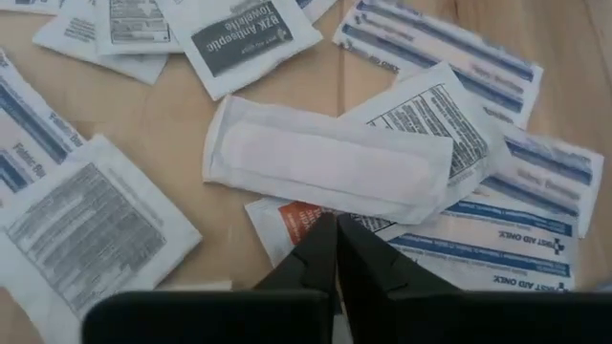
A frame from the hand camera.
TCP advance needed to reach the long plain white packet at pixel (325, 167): 1.6cm
